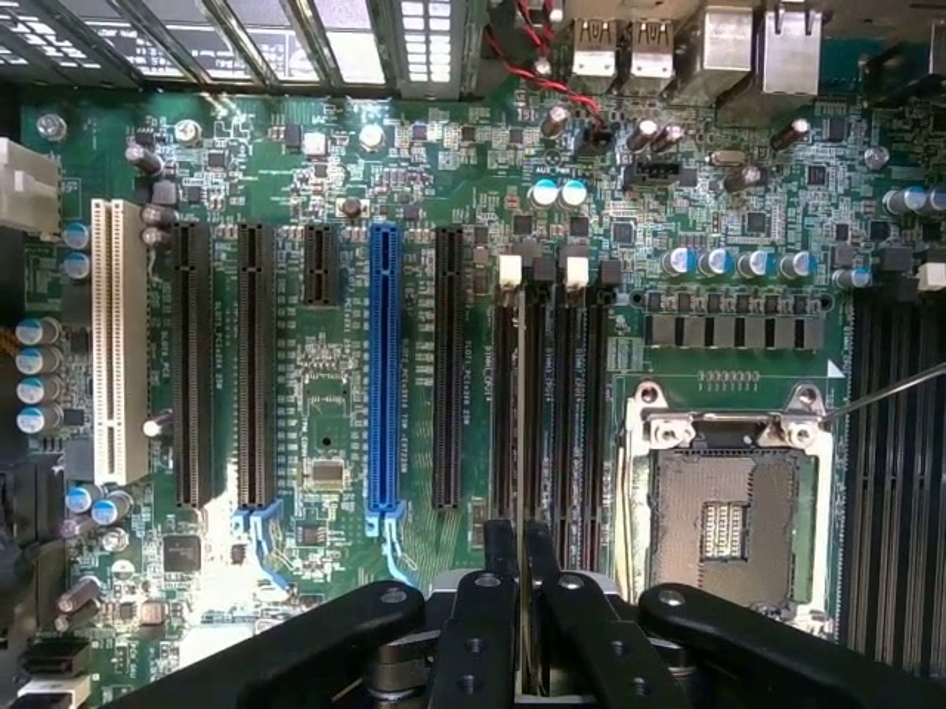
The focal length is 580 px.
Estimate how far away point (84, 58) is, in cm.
16.4
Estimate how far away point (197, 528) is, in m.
0.191
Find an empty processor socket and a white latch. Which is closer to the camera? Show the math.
Empty processor socket: at (735, 517), depth: about 19.9 cm
White latch: at (510, 269), depth: about 17.4 cm
Compare the depths: 17.4 < 19.9
Closer to the camera: white latch
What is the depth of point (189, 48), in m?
0.160
